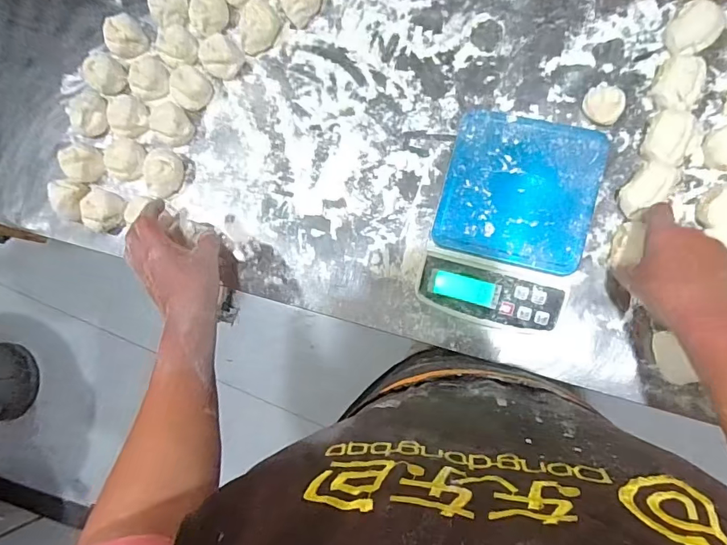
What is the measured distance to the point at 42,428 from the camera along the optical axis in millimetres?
1363

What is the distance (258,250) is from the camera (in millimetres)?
554

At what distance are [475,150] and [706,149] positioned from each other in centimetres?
23.5

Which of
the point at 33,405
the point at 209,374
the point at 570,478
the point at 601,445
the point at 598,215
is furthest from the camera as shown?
the point at 33,405

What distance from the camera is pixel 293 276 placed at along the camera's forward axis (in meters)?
0.542

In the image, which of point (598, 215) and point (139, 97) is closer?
point (598, 215)

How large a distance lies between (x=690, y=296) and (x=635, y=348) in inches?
5.16

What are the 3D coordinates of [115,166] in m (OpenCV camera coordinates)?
(-0.295, -0.126, 0.565)

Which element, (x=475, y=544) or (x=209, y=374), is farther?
(x=209, y=374)

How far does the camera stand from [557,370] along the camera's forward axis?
491mm

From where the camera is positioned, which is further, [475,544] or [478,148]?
[478,148]

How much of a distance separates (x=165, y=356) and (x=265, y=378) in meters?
0.920

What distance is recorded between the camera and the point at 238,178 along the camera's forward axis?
0.563m

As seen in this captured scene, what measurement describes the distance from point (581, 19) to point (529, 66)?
7.0 centimetres

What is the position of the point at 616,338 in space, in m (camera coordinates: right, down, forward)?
(0.271, 0.072, 0.474)

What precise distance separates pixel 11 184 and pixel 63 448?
3.504 ft

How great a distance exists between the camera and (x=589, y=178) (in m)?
0.442

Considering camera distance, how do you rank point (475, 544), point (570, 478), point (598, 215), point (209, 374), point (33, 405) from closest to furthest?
point (475, 544), point (570, 478), point (209, 374), point (598, 215), point (33, 405)

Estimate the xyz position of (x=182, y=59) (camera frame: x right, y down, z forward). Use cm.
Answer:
(-21.3, -25.1, 56.3)

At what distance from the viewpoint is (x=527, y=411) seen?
300 millimetres

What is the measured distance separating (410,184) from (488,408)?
29.5cm

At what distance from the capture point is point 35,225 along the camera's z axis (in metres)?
0.607

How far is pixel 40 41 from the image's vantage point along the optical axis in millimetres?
594
